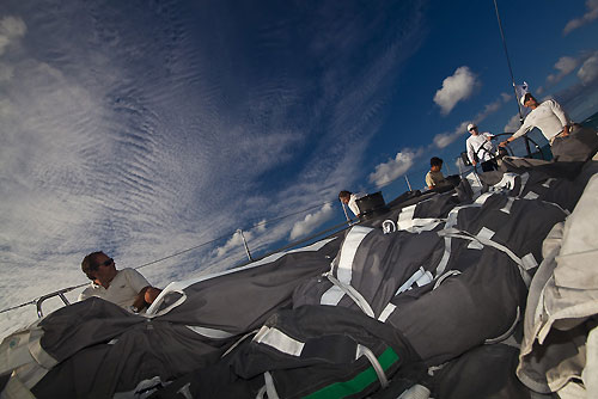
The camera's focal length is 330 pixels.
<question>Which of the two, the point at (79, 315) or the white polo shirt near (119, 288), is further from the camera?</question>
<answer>white polo shirt near (119, 288)</answer>
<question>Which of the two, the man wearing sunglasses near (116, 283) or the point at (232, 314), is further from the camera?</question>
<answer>man wearing sunglasses near (116, 283)</answer>
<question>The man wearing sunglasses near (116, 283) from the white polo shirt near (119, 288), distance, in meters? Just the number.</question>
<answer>0.04</answer>
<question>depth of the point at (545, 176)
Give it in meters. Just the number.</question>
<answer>2.15</answer>
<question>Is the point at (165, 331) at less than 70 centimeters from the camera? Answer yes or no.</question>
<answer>No.</answer>
